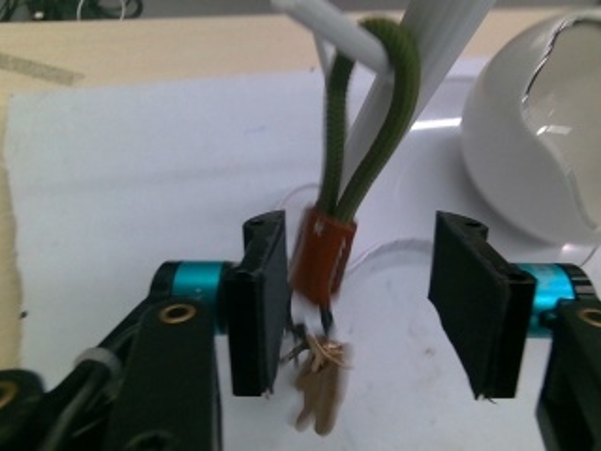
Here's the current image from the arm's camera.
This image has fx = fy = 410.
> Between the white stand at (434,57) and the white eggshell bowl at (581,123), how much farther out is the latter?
0.153 meters
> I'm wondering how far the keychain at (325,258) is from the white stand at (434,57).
0.074 meters
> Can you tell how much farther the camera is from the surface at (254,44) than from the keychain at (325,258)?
0.180 meters
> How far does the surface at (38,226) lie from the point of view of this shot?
0.216 meters
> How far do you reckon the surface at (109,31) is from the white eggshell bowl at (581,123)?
0.339 meters
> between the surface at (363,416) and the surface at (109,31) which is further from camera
The surface at (109,31)
